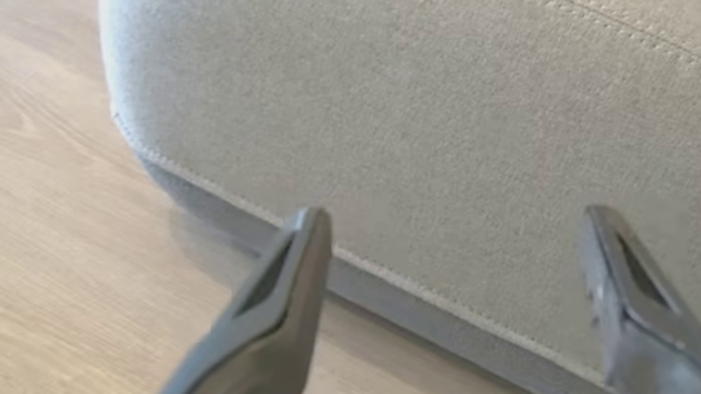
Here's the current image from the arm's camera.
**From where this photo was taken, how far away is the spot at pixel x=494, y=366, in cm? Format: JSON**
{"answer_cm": 47.9}

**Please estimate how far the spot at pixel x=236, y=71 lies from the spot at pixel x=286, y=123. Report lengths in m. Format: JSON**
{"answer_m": 0.045}

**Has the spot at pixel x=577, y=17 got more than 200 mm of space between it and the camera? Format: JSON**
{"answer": true}

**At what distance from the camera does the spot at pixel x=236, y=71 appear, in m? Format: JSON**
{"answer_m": 0.422}

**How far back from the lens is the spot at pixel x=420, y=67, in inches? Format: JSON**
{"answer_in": 14.2}

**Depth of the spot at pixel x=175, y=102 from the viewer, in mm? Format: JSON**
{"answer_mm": 464}

